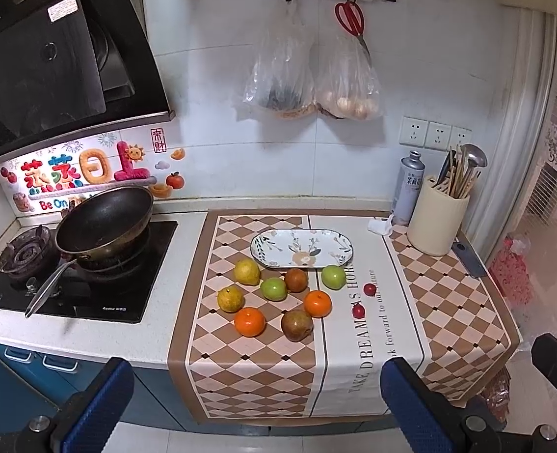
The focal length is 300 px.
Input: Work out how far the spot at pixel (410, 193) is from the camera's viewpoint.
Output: 33.9 in
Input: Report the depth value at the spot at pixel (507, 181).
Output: 29.4 in
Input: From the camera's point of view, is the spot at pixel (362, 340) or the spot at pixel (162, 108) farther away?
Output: The spot at pixel (162, 108)
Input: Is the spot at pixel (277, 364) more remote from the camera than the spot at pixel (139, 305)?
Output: No
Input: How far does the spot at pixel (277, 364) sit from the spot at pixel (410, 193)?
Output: 25.2 in
